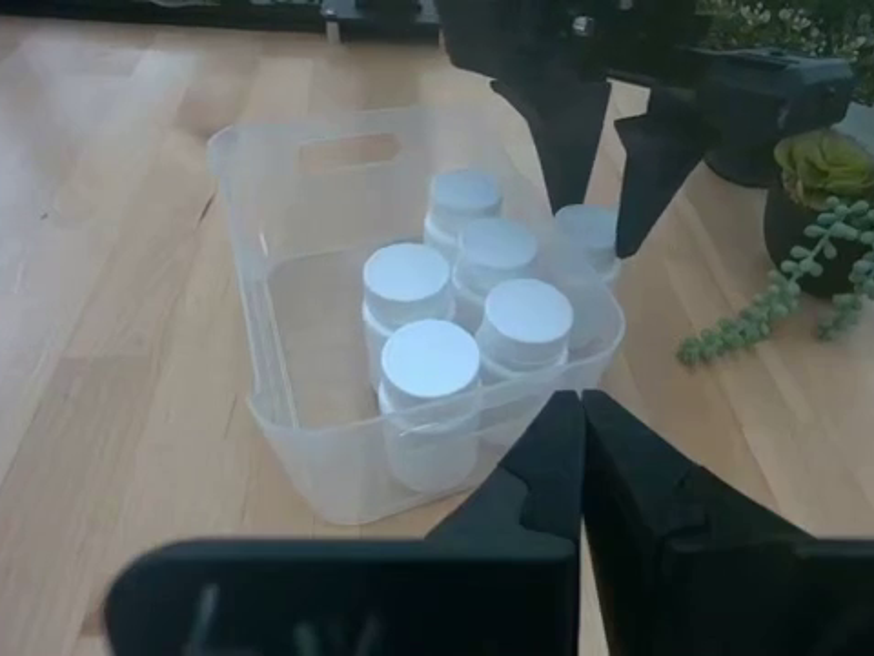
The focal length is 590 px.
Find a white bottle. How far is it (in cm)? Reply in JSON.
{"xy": [496, 239], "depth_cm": 26.5}
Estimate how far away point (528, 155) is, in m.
0.465
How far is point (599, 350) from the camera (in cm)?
22.8
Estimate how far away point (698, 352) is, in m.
0.327
